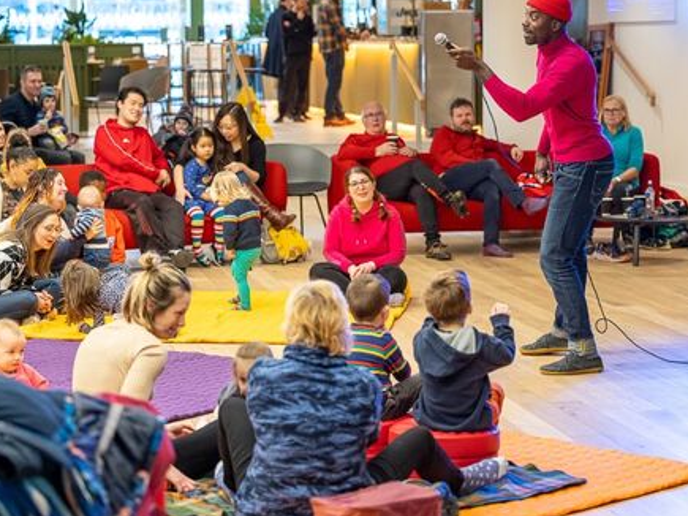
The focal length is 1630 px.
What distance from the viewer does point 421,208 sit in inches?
425

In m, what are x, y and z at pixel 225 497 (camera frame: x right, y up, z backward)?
(-0.38, -0.77, -5.21)

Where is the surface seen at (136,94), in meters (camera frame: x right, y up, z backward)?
(-1.36, 1.07, -10.66)

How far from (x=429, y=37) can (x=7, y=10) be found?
1732cm

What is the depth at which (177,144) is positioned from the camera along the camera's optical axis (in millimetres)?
11298

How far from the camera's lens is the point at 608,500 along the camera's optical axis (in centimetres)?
536

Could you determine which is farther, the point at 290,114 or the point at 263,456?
the point at 290,114

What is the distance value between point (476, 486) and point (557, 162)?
83.7 inches

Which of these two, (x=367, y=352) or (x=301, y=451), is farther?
(x=367, y=352)

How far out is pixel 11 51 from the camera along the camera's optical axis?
1991cm

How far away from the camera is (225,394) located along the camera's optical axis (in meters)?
5.17

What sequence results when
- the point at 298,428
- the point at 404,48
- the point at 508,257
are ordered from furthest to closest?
the point at 404,48 → the point at 508,257 → the point at 298,428

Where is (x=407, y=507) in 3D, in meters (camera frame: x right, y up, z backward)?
(0.17, -0.66, -4.31)

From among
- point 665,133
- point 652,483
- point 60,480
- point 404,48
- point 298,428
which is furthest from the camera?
point 404,48

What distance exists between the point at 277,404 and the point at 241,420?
47cm

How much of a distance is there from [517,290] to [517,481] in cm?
409

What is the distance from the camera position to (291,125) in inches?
778

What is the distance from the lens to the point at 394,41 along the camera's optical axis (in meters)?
17.4

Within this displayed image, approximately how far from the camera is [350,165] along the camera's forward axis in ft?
35.6

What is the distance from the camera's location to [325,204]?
1391 cm

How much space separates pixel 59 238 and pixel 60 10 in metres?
24.6

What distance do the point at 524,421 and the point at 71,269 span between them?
272 cm

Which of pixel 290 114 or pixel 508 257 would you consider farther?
pixel 290 114
